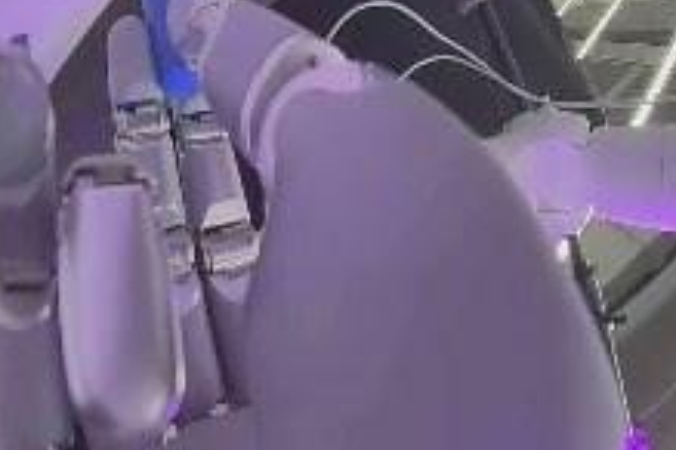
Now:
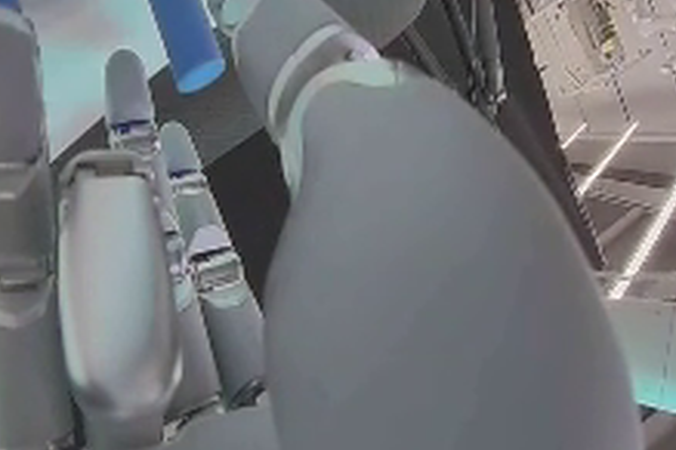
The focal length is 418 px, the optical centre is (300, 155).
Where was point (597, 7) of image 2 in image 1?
out of view
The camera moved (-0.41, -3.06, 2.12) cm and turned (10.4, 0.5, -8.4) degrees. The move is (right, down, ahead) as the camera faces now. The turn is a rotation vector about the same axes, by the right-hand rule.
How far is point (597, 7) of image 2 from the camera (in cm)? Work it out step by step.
Same point in image 1: out of view, so can't triangulate
Depth by eye ~ 265.5 cm
